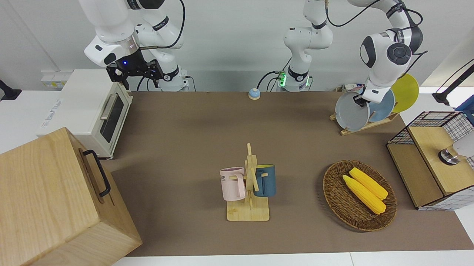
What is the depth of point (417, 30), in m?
0.736
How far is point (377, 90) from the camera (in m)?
0.816
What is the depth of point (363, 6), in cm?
83.4
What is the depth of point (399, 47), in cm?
69.7
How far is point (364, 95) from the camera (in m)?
0.831
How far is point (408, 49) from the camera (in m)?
0.693
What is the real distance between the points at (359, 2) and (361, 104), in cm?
41.1
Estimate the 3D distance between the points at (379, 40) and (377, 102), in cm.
21.4
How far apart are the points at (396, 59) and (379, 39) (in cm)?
10.4
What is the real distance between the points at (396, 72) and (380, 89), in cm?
9.9
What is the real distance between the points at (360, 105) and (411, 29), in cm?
34.5
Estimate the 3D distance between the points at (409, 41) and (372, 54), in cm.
11.7
